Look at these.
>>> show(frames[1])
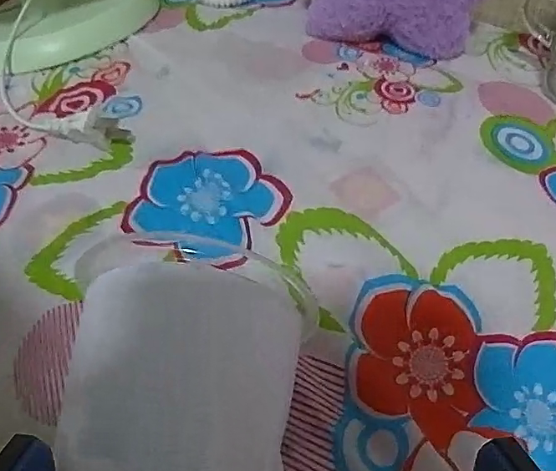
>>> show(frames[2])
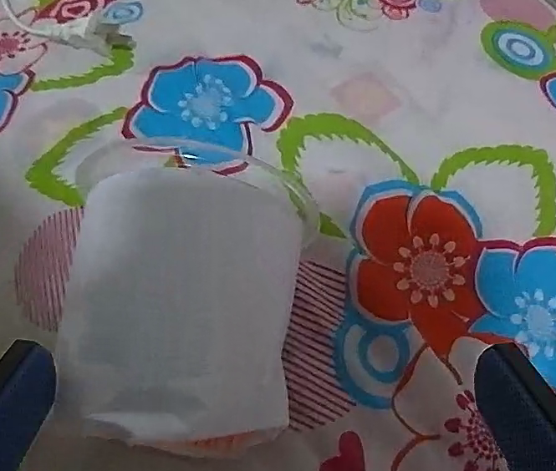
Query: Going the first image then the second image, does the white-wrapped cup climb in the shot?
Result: yes
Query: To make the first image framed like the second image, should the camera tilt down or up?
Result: down
